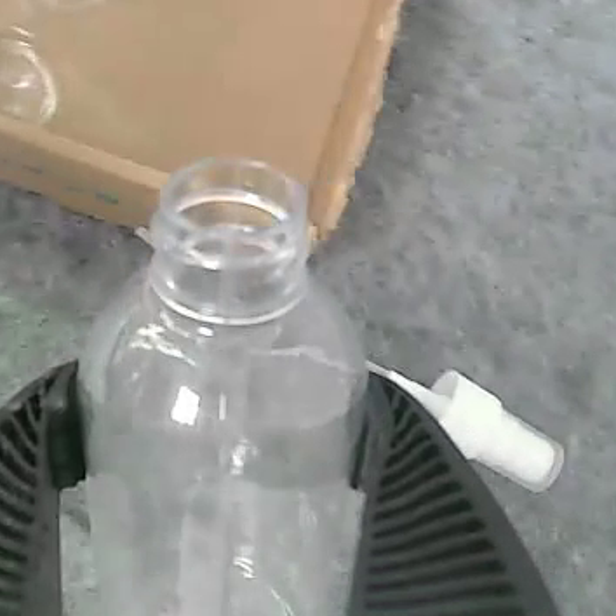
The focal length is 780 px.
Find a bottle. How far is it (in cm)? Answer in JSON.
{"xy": [225, 376], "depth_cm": 11.6}
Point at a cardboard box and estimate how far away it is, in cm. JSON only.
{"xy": [244, 37], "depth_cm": 28.9}
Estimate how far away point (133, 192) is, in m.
0.22
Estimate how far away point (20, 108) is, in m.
0.27
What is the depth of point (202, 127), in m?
0.28
